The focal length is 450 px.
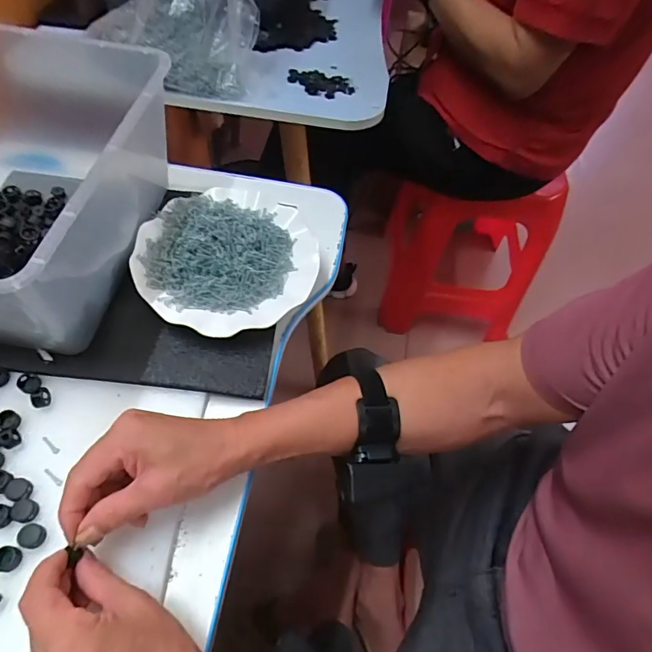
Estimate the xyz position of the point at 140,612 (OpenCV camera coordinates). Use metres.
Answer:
(-0.119, 0.184, 0.293)

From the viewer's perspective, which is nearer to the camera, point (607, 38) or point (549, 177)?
point (607, 38)

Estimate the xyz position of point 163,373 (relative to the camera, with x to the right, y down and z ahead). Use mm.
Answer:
(-149, 43, 417)

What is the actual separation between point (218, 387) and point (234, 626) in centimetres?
63.4

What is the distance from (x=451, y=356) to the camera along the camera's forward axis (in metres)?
0.406

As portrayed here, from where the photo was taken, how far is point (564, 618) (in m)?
0.343

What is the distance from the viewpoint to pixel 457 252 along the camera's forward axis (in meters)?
1.384

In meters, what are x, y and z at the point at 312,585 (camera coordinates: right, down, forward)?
(-0.024, 0.473, 0.829)

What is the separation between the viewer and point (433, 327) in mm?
1248

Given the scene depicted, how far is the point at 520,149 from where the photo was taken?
2.352 feet

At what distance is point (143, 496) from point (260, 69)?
0.539 m

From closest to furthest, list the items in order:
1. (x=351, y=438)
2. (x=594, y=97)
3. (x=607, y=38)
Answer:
1. (x=351, y=438)
2. (x=607, y=38)
3. (x=594, y=97)

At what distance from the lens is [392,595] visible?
72.9 cm

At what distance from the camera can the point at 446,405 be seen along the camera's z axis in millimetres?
395

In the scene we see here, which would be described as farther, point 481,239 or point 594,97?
point 481,239

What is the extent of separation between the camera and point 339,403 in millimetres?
380

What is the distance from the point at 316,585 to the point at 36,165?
79.7cm

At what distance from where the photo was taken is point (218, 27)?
56.3cm

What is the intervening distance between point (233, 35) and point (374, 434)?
0.526m

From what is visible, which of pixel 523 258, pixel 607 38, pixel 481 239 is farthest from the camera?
pixel 481 239

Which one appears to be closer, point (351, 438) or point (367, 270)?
point (351, 438)

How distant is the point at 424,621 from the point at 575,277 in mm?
1841

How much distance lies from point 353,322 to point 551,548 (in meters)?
0.983
